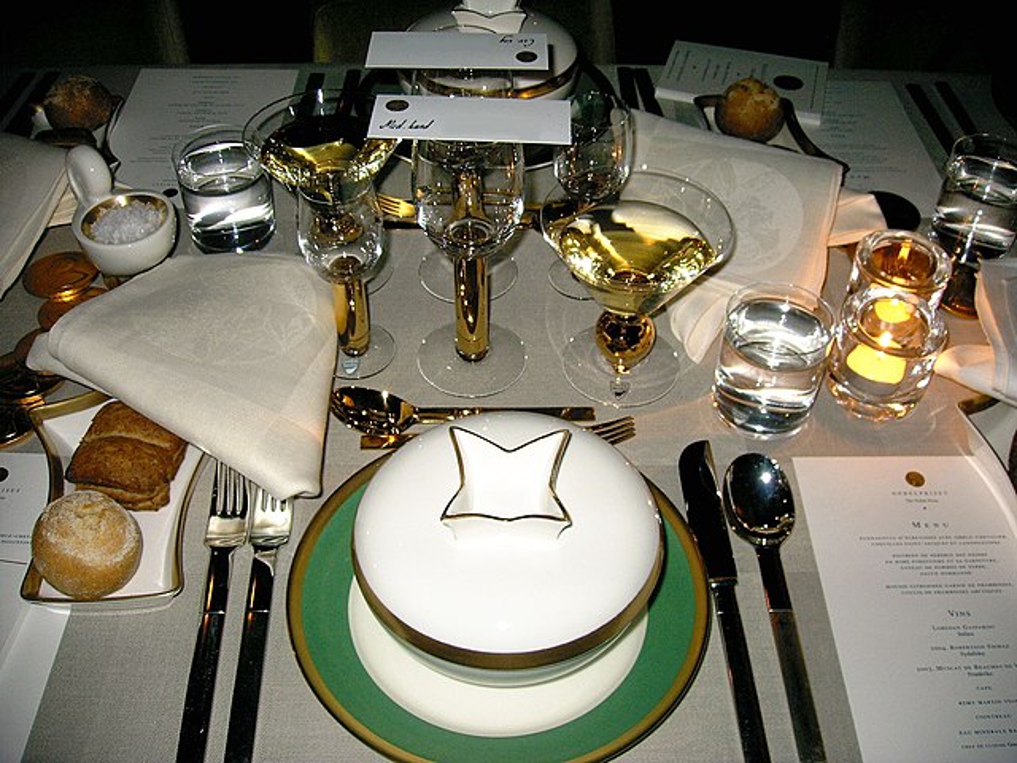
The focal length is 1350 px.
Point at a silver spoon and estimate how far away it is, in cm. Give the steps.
Pixel: (407, 415)
Opposite edges: (331, 406), (595, 415)
Span in the image = sqrt((595 - 331)^2 + (415 - 406)^2) = 264 px
Actual span ≈ 19.6 cm
Distance from the camera = focal length * actual span / span in the image = 1350 * 19.6 / 264 = 100.2 cm
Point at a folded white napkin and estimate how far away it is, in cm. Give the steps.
Pixel: (215, 358)
Opposite edges: (72, 310), (326, 396)
Span in the image = sqrt((326 - 72)^2 + (396 - 310)^2) = 268 px
Actual span ≈ 19.4 cm
Distance from the camera = focal length * actual span / span in the image = 1350 * 19.4 / 268 = 97.7 cm
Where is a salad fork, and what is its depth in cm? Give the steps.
Pixel: (603, 429)
Opposite edges: (361, 442), (634, 429)
Span in the image = sqrt((634 - 361)^2 + (442 - 429)^2) = 273 px
Actual span ≈ 20.0 cm
Distance from the camera = focal length * actual span / span in the image = 1350 * 20.0 / 273 = 98.9 cm
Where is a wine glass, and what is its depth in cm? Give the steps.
Pixel: (471, 236)
Opposite edges: (467, 143), (474, 395)
Span in the image = sqrt((474 - 467)^2 + (395 - 143)^2) = 252 px
Actual span ≈ 18.8 cm
Distance from the camera = focal length * actual span / span in the image = 1350 * 18.8 / 252 = 100.7 cm
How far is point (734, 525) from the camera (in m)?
0.919
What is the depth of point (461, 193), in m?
1.004
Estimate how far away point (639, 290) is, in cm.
95.4
